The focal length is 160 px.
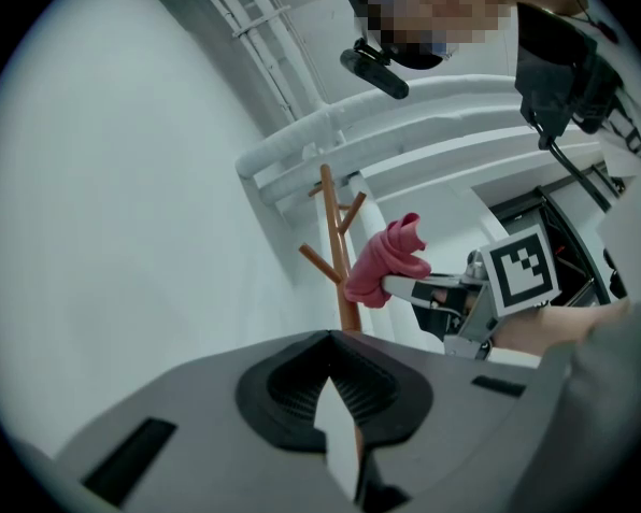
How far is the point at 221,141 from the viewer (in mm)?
580

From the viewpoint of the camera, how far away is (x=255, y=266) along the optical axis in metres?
0.632

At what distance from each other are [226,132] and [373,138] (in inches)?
27.97

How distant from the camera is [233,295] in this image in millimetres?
496

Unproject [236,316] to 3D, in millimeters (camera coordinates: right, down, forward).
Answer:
(-271, 194, 474)

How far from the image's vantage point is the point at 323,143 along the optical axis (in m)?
0.813

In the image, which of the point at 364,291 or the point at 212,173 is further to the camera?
the point at 212,173

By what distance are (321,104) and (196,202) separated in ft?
2.924

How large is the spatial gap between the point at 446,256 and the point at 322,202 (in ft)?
2.041

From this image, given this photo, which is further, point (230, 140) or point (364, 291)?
point (230, 140)

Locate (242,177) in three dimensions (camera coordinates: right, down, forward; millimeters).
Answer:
(-372, -372, 687)

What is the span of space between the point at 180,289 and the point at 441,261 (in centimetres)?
91.7

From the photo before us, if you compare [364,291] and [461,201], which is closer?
[364,291]

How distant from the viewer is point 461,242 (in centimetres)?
58.6

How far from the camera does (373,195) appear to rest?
885 millimetres

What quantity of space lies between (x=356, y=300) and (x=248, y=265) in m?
0.502

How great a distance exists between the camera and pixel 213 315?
0.403m

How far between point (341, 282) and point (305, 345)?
188mm

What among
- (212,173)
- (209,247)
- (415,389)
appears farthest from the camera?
(212,173)

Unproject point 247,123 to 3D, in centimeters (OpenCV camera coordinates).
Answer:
(-47.4, -85.5, 82.0)

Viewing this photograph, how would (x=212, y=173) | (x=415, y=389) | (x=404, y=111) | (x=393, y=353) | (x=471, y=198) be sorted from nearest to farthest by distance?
(x=415, y=389) → (x=393, y=353) → (x=212, y=173) → (x=471, y=198) → (x=404, y=111)

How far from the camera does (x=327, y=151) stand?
2.308 feet

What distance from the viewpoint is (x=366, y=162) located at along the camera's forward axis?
676mm
